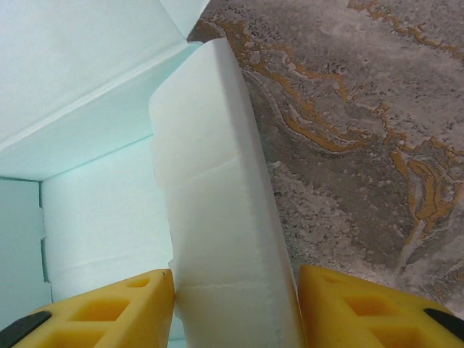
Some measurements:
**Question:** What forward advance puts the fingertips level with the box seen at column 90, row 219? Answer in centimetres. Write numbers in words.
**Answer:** Six centimetres.

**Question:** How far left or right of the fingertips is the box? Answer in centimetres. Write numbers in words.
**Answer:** Eight centimetres left.

